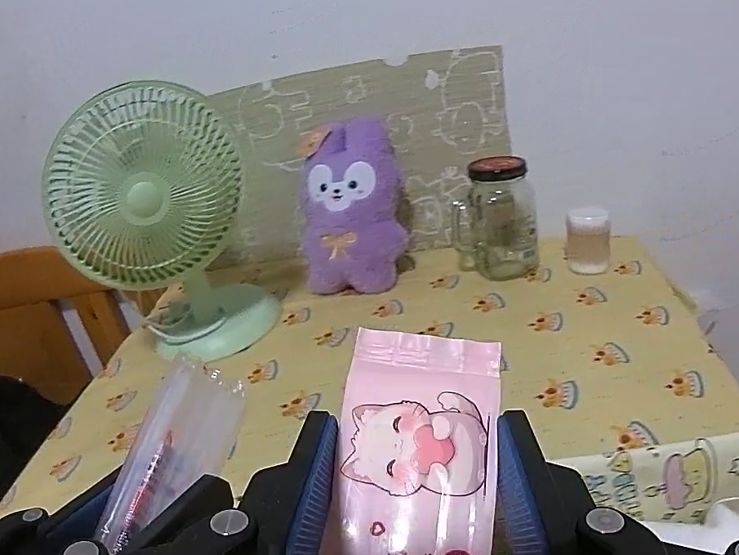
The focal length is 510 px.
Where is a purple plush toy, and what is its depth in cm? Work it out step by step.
Pixel: (353, 243)
Edge pixels: (352, 119), (355, 289)
Size in the image = √((355 − 352)² + (289 − 119)²) = 170 px
Physical size ≈ 22.0 cm
Depth = focal length × physical size / size in the image = 510 × 22.0 / 170 = 66.0 cm
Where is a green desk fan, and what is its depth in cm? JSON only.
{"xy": [144, 169], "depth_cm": 40.8}
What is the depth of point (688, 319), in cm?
47.2
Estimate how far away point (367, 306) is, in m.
0.601
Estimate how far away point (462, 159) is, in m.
0.662
